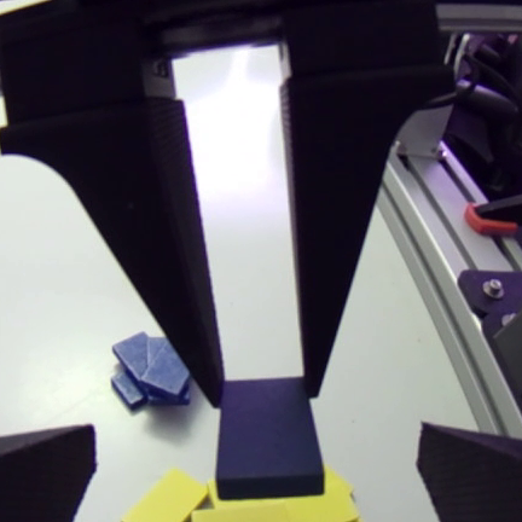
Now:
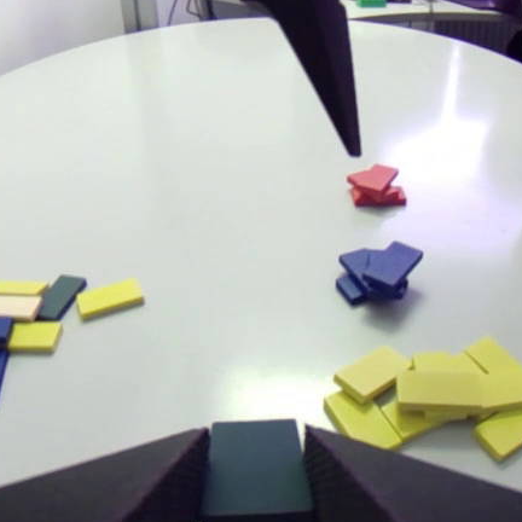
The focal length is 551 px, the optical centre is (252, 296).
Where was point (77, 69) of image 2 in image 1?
out of view
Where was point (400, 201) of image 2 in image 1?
hidden
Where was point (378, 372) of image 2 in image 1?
[171, 509]
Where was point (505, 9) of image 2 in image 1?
out of view
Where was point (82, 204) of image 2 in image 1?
out of view
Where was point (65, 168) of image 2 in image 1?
out of view
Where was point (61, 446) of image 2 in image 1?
out of view
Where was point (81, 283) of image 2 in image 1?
out of view
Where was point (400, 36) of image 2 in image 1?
hidden
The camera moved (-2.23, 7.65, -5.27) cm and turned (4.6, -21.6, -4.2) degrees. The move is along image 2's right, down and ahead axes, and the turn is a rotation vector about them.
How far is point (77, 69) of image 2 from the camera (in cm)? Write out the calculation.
Same point in image 1: out of view, so can't triangulate
Depth ~ 82.6 cm
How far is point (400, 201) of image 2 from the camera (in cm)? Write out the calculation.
Same point in image 1: hidden, so can't triangulate
Depth ~ 41.8 cm
